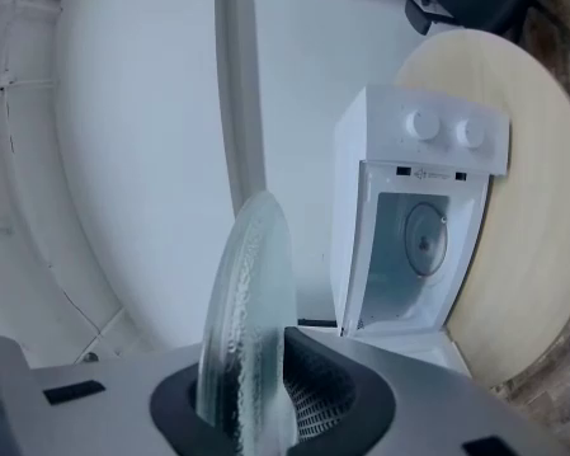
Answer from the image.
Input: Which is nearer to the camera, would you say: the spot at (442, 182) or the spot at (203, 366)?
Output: Comparing how far the spot at (442, 182) and the spot at (203, 366) are from the camera, the nearer is the spot at (203, 366).
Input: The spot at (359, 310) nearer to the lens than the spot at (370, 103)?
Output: No.
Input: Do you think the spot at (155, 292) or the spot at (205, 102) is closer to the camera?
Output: Depth-wise, of the spot at (155, 292) and the spot at (205, 102), the nearer is the spot at (205, 102).
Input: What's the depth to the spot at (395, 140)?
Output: The camera sees the spot at (395, 140) at a depth of 207 mm.
